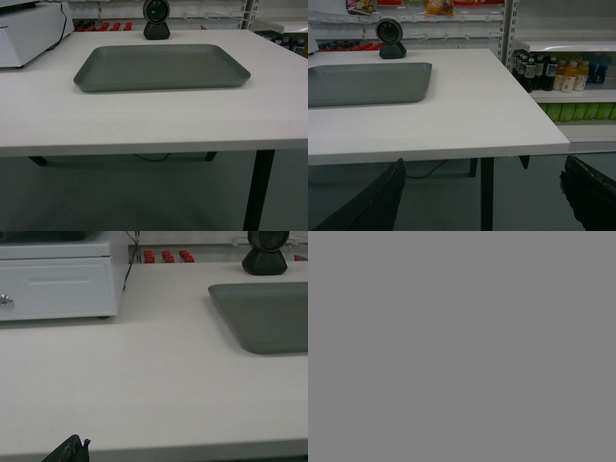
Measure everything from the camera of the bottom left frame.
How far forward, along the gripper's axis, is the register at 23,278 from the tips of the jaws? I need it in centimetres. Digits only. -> 34.8
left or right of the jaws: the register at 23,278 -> left
